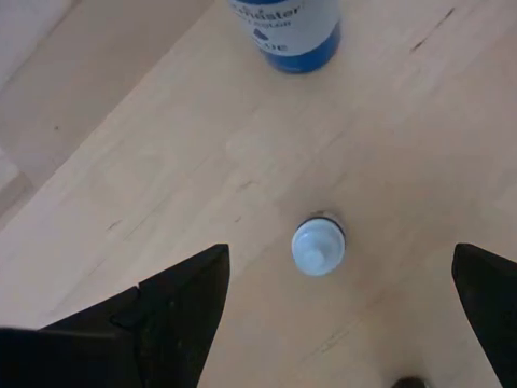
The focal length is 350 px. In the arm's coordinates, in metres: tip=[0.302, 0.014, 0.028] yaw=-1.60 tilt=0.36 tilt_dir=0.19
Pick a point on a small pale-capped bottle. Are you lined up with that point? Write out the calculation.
Small pale-capped bottle: pixel (318, 247)
Spot straight below the gripper: (330, 257)
Gap right in the image ~ -0.004 m
Gap up in the image ~ 0.003 m
Image right, in the arm's axes = (cos(yaw), sin(yaw)) = (cos(-1.60), sin(-1.60)) = (-0.029, -1.000)
Image up, in the arm's axes = (-sin(yaw), cos(yaw)) = (1.000, -0.029)
Move = gap right * image right + gap up * image up = -0.004 * (-0.029, -1.000) + 0.003 * (1.000, -0.029) = (0.003, 0.004) m
Goal = tip + move = (0.302, 0.014) + (0.003, 0.004) = (0.305, 0.018) m
Length of the move = sqrt(0.003**2 + 0.004**2) = 0.005 m
Lined up (within 0.02 m)? 0.005 < 0.02, so yes
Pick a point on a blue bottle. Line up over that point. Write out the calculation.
Blue bottle: pixel (281, 30)
Spot straight below the gripper: (330, 257)
Gap right in the image ~ -0.014 m
Gap up in the image ~ 0.069 m
Image right, in the arm's axes = (cos(yaw), sin(yaw)) = (cos(-1.60), sin(-1.60)) = (-0.029, -1.000)
Image up, in the arm's axes = (-sin(yaw), cos(yaw)) = (1.000, -0.029)
Move = gap right * image right + gap up * image up = -0.014 * (-0.029, -1.000) + 0.069 * (1.000, -0.029) = (0.069, 0.012) m
Goal = tip + move = (0.302, 0.014) + (0.069, 0.012) = (0.371, 0.026) m
Length of the move = sqrt(0.069**2 + 0.012**2) = 0.070 m
Lined up before the move (within 0.02 m)? 0.070 >= 0.02, so no
